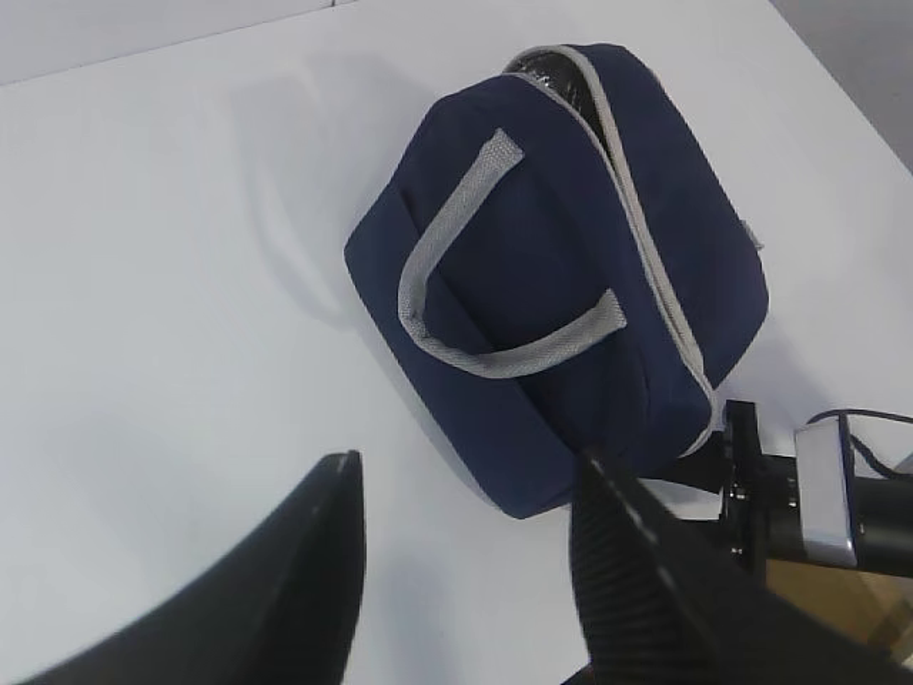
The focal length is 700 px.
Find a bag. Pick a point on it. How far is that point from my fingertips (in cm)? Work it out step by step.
Where the fingertips would meet: pixel (469, 504), depth ≈ 12.0 cm
Bag: pixel (552, 260), depth ≈ 36.2 cm
Ahead = object depth − fingertip depth = 36.2 − 12.0 = 24.2 cm
Right of the fingertips ≈ 4.8 cm
Down from the fingertips ≈ -6.2 cm
Straight-line distance = √(ahead² + right² + down²) = √(24.2² + 4.8² + (-6.2)²) = 25.4 cm
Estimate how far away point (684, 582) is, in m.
0.078
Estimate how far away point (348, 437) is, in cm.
49.3
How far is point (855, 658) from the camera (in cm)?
6.4
